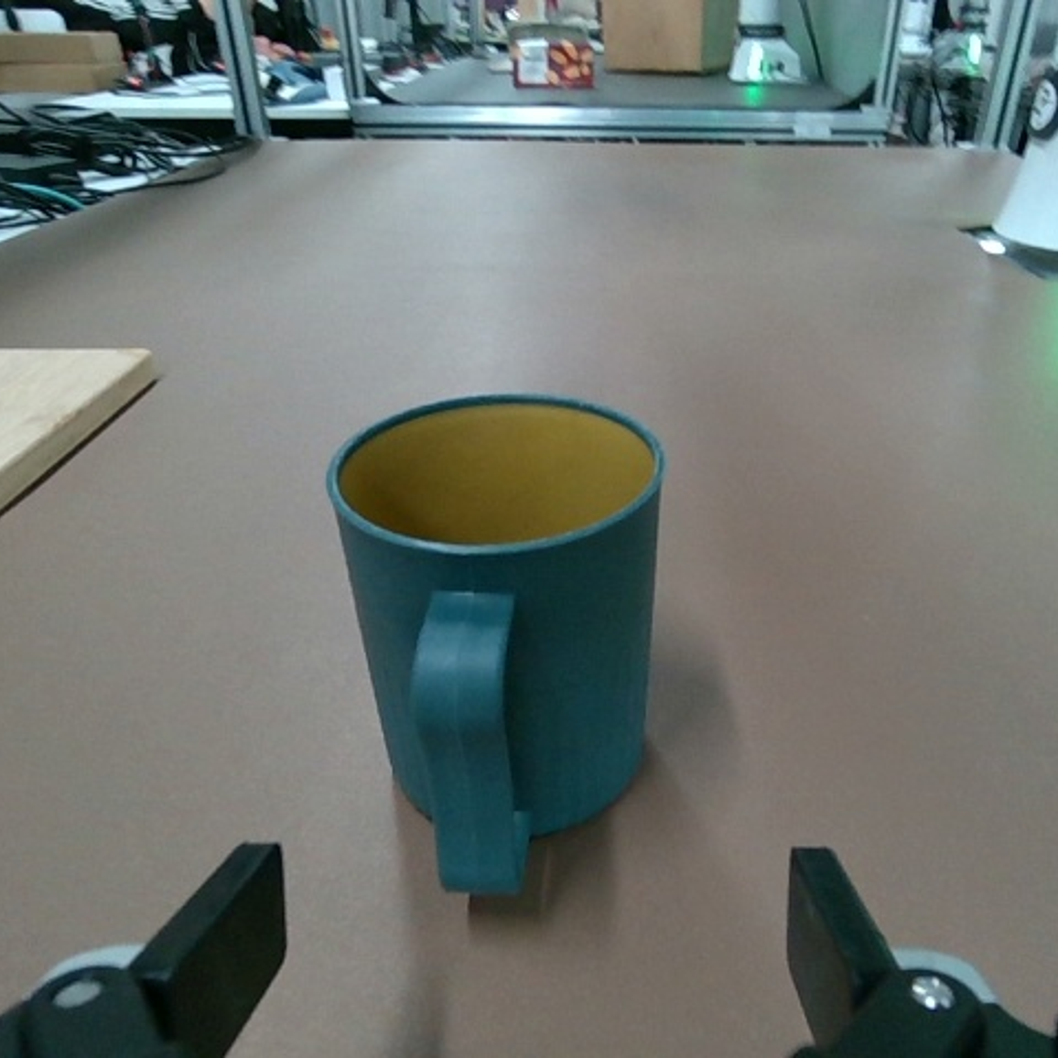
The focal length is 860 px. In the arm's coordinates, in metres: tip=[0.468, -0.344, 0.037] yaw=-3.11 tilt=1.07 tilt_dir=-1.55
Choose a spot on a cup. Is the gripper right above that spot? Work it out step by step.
Cup: pixel (494, 516)
Spot straight below the gripper: (549, 991)
Gap right in the picture ~ -0.017 m
Gap up in the picture ~ 0.111 m
Picture right, in the arm's axes = (cos(yaw), sin(yaw)) = (cos(-3.11), sin(-3.11)) = (-1.000, -0.032)
Picture up, in the arm's axes = (-sin(yaw), cos(yaw)) = (0.032, -1.000)
Move = gap right * picture right + gap up * picture up = -0.017 * (-1.000, -0.032) + 0.111 * (0.032, -1.000) = (0.021, -0.110) m
Target = tip + move = (0.468, -0.344) + (0.021, -0.110) = (0.489, -0.454) m
Distance to move = sqrt(0.021**2 + (-0.110)**2) = 0.112 m
Lined up (within 0.02 m)? 0.112 >= 0.02, so no
